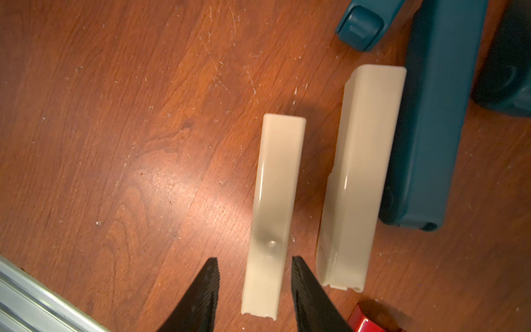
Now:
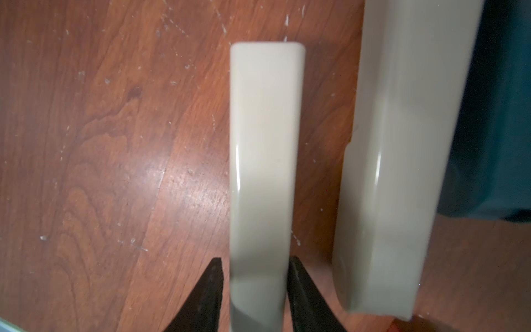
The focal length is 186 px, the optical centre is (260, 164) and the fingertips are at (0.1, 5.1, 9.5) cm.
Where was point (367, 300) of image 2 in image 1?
[336, 276]
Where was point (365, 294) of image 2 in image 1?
[335, 273]
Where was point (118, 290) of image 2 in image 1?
[152, 269]
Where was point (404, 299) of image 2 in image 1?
[358, 277]
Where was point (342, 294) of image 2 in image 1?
[321, 273]
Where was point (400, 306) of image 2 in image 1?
[356, 282]
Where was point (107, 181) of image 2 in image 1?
[157, 184]
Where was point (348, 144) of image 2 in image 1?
[329, 173]
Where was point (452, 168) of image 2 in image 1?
[389, 194]
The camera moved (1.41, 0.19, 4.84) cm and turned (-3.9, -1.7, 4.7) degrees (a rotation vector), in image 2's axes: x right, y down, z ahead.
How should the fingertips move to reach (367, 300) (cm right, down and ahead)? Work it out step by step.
Match in image 1: (336, 276)
Lens distortion: small
Without the rotation = (336, 276) rotated by (3.9, 1.7, -4.7) degrees = (348, 254)
Parallax in y = 254 - 300 = -46 px
Pixels from centre = 254 - 164 = 90 px
Depth = (focal length * move down - pixels from centre * move ahead) / parallax = (186 * 0.19 - 90 * 4.84) / (-46) = (35.34 - 435.6) / (-46) = -400.26 / (-46) = 8.7 cm
Right of the camera ~ 5.1 cm
Down from the camera ~ 5.9 cm
From the fingertips = (right, down, depth) - fingertips = (5.1, 5.9, 8.7) - (0.1, 5.1, 9.5) = (5.0, 0.8, -0.8) cm
Would the fingertips close on that exact spot? no
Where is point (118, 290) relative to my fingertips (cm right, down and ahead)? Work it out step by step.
Match in image 1: (152, 269)
Lens distortion: small
Without the rotation = (152, 269) rotated by (3.9, 1.7, -4.7) degrees = (171, 259)
Parallax in x = 171 - 118 = 53 px
Pixels from centre = 171 - 260 = -89 px
Depth = (focal length * move right - pixels from centre * move ahead) / parallax = (186 * 1.41 - (-89) * 4.84) / 53 = (262.26 - (-430.76)) / 53 = 693.02 / 53 = 13.1 cm
Right of the camera ~ -10.0 cm
Down from the camera ~ 8.3 cm
From the fingertips = (right, down, depth) - fingertips = (-10.0, 8.3, 13.1) - (0.1, 5.1, 9.5) = (-10.1, 3.2, 3.6) cm
Would the fingertips close on that exact spot? no
